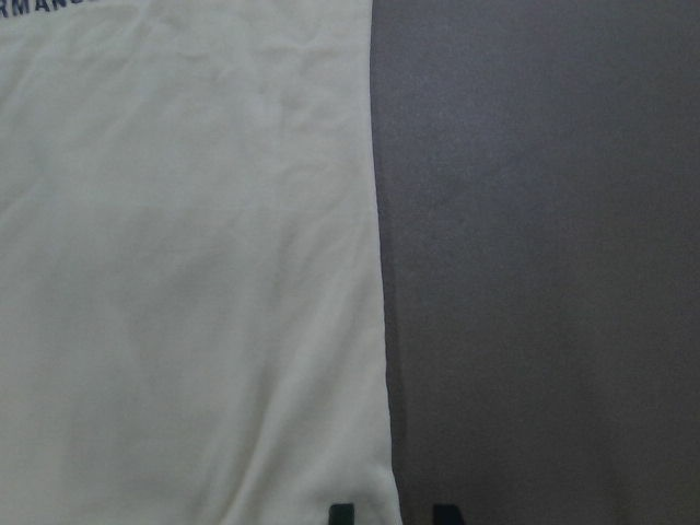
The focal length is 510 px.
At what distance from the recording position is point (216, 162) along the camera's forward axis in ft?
0.648

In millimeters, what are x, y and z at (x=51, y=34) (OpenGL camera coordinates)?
(-128, 97, -215)

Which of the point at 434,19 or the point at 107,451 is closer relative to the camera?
the point at 107,451

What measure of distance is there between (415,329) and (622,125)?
5.30 inches

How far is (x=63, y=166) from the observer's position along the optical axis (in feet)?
0.625

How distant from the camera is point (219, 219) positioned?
189mm

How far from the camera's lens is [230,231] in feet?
0.615

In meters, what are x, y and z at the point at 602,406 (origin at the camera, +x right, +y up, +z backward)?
(0.088, -0.051, -0.177)

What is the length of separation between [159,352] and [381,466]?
8.2 centimetres

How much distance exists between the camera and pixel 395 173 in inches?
8.08

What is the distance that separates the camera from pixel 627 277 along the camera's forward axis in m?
0.196

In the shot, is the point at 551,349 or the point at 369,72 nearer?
the point at 551,349

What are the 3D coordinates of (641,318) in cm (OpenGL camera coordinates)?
(10.9, -2.2, -19.0)

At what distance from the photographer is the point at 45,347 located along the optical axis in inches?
6.58

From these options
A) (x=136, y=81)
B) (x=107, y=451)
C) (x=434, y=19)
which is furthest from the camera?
(x=434, y=19)

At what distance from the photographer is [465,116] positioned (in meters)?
0.218

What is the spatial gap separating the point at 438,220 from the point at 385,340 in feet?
0.174

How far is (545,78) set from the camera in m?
0.229

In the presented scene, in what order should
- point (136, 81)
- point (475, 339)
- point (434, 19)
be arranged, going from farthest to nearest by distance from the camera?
1. point (434, 19)
2. point (136, 81)
3. point (475, 339)

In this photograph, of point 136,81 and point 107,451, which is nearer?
point 107,451

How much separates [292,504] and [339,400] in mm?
34

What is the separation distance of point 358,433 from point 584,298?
0.099 metres

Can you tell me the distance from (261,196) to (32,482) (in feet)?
0.390
